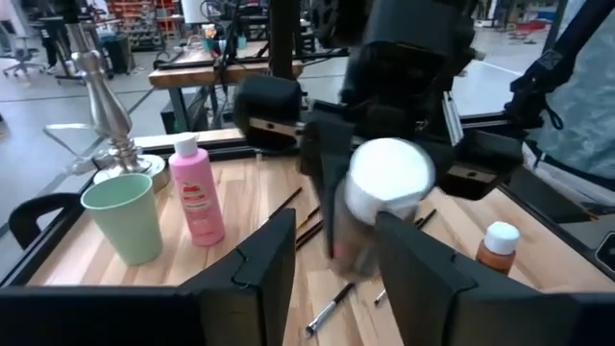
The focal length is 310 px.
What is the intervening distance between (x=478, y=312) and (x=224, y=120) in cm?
272.5

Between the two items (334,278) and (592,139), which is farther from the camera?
(592,139)

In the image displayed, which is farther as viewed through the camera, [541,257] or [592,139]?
[592,139]

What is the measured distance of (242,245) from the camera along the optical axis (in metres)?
0.078

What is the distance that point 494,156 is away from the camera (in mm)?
194

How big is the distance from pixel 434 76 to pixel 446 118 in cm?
56.7

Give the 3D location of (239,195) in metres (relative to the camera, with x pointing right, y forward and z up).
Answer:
(-0.127, 0.568, -0.036)

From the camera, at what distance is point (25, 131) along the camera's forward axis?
10.587 ft

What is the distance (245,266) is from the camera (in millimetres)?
67

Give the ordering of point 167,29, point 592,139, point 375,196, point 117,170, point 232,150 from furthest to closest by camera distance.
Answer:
1. point 167,29
2. point 592,139
3. point 232,150
4. point 117,170
5. point 375,196

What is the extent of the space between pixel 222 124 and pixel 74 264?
227.2 centimetres

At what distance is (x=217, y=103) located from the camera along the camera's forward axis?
271.7cm

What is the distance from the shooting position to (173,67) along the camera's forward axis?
164.4cm

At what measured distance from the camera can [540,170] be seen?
2418 mm

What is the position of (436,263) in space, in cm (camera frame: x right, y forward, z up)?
(2.8, 6.9, -1.9)

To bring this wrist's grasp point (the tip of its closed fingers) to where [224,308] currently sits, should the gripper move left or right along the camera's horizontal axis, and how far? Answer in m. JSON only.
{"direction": "left", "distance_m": 0.022}

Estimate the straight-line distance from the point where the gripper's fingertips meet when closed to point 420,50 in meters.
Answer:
0.112

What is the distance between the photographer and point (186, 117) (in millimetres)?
1717

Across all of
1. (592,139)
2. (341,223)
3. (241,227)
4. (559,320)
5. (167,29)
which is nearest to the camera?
(559,320)

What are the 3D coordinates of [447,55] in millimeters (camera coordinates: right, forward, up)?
(73, 164, 64)

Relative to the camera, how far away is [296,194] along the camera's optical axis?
56.2 centimetres

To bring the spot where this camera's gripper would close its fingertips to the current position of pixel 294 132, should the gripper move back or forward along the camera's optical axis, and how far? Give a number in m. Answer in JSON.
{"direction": "forward", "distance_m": 0.103}

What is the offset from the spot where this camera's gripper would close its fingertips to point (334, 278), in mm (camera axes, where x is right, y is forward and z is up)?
(22, 285, -110)

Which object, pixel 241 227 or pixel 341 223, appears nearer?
pixel 341 223

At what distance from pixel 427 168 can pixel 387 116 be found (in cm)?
9.6

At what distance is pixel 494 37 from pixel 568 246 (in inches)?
240.40
